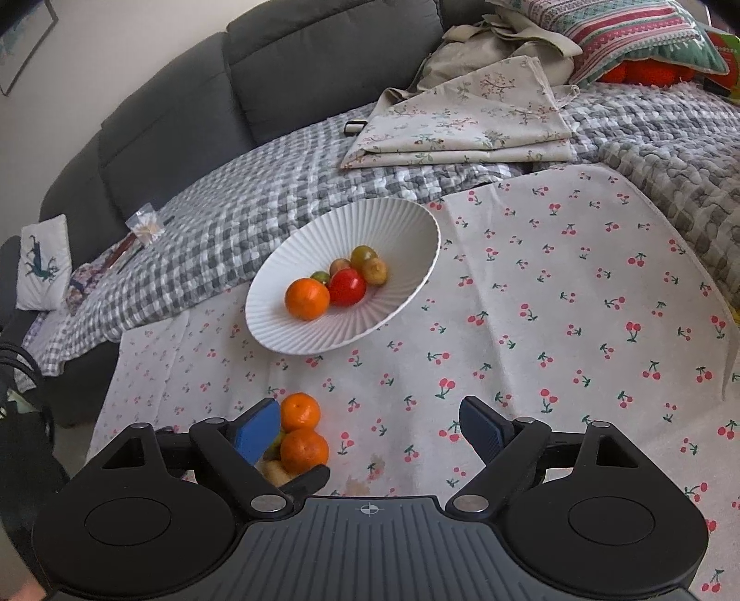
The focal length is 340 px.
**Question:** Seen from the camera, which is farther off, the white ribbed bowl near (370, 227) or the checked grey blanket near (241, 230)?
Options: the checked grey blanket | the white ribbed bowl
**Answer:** the checked grey blanket

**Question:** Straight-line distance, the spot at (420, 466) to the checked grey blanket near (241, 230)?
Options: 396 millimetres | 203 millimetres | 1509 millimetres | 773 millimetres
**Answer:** 396 millimetres

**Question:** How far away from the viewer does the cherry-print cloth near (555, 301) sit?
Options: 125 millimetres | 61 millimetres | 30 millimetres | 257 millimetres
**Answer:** 257 millimetres

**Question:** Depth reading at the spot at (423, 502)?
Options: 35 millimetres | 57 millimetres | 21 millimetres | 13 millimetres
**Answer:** 57 millimetres

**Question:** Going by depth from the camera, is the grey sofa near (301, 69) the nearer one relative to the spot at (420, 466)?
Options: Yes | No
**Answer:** No

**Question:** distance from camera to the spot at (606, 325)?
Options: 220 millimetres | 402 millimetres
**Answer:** 220 millimetres

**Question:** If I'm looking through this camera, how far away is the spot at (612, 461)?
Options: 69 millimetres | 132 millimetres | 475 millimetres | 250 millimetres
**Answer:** 69 millimetres

